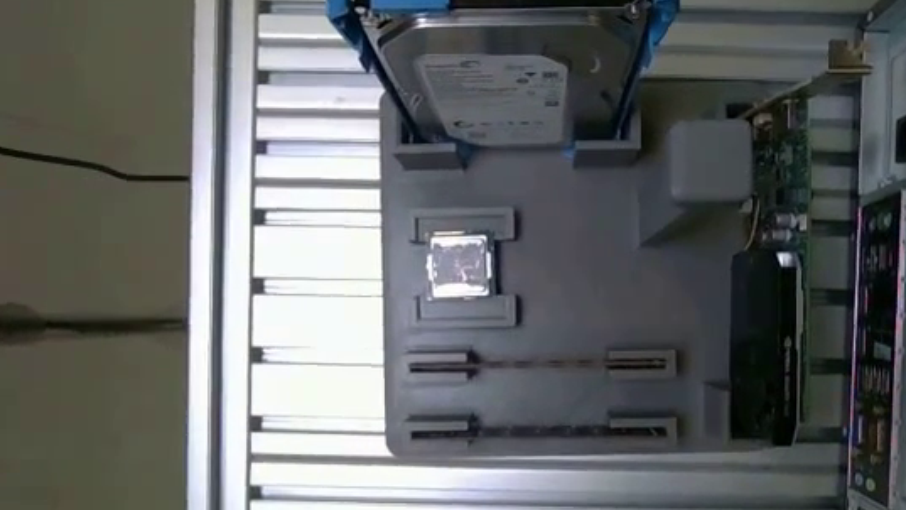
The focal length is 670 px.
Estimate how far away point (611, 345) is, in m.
0.370
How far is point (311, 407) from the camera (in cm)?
38.1
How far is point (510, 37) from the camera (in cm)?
23.7
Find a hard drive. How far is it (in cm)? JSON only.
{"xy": [496, 54], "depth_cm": 24.9}
